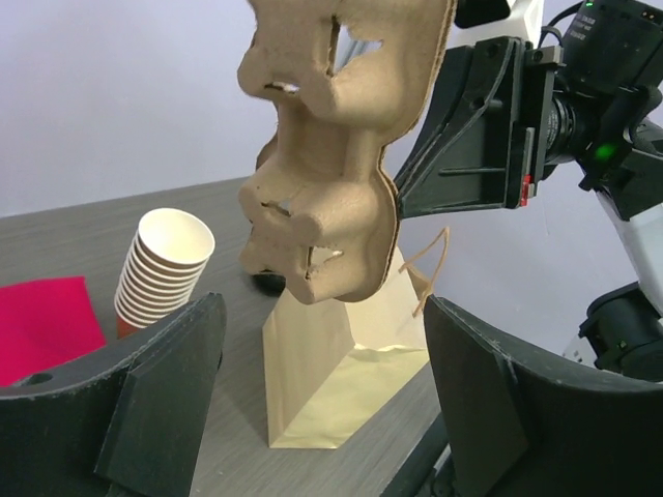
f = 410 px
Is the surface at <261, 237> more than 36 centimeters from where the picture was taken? no
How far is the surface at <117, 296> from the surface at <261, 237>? 37.4 centimeters
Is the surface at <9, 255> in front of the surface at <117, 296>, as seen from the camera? no
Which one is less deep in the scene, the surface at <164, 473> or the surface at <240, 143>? the surface at <164, 473>
